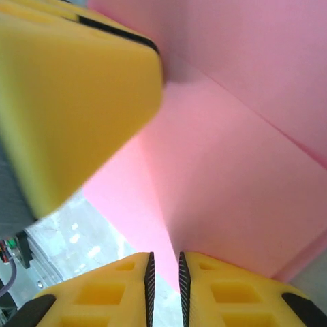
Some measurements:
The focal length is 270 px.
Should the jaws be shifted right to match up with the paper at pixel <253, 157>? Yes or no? Yes.
